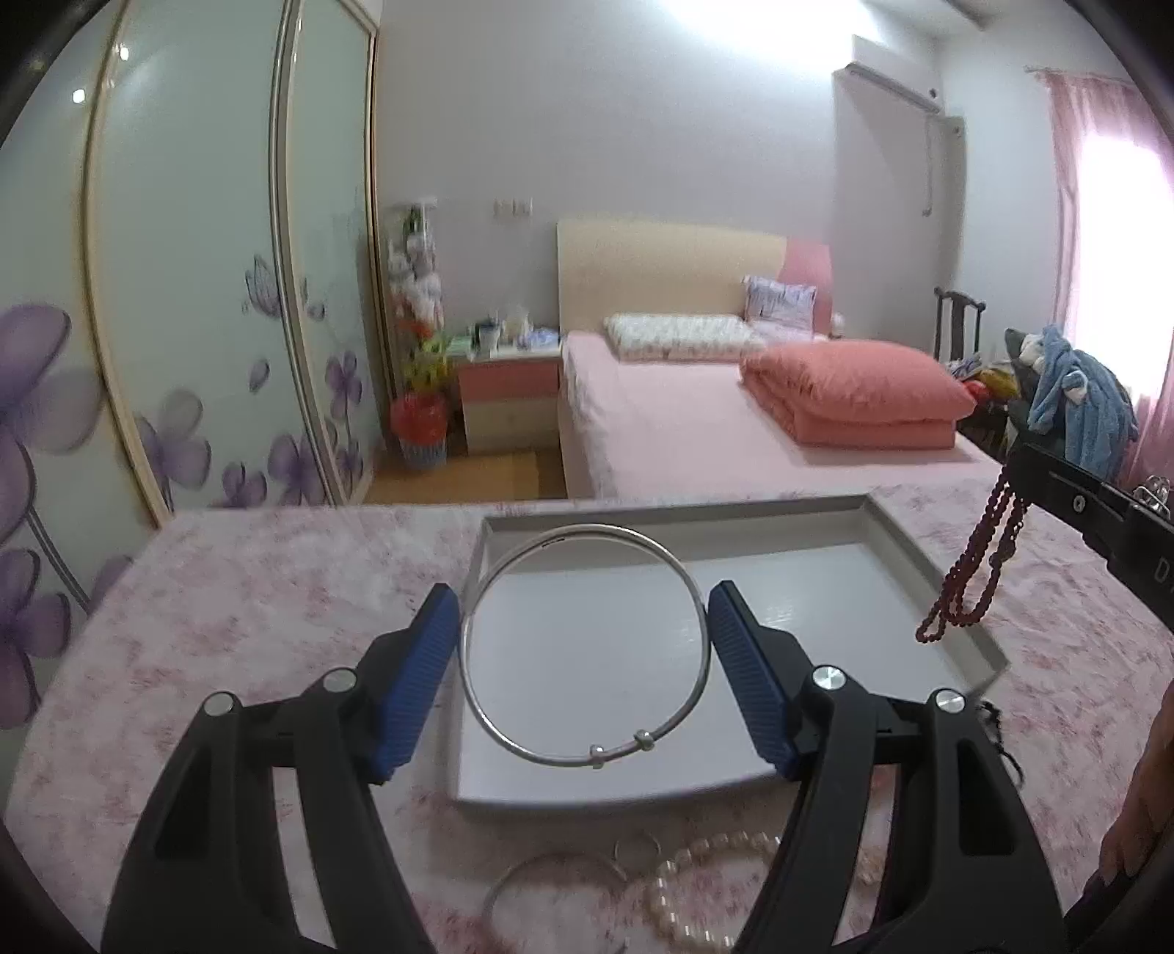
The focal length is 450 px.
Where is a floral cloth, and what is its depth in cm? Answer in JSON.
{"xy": [250, 604], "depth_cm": 27.2}
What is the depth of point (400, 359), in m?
2.03
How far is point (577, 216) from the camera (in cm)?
188.7
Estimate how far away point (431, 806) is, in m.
0.17
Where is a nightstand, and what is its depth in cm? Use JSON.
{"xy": [511, 389], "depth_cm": 192.1}
